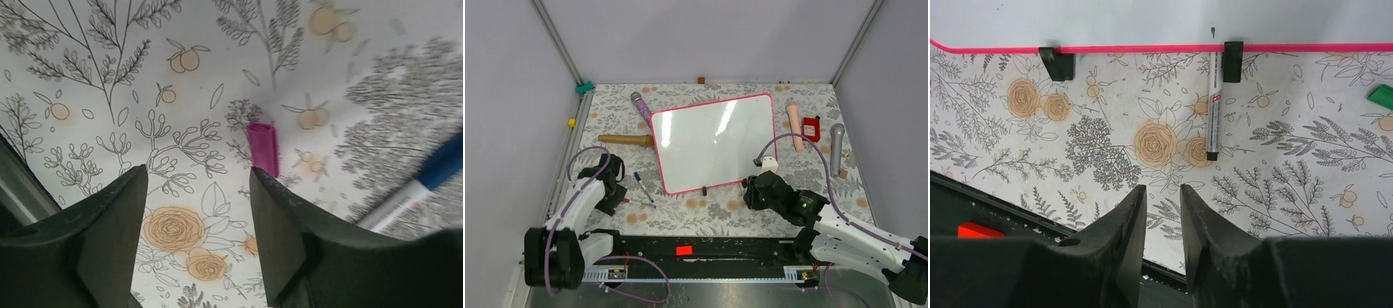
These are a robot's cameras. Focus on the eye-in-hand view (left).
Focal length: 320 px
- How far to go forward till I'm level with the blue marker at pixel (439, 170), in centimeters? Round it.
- 1 cm
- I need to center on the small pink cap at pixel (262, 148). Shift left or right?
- right
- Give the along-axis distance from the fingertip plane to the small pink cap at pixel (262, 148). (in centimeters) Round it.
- 2 cm
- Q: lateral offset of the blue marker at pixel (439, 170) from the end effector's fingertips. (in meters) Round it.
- right 0.13 m
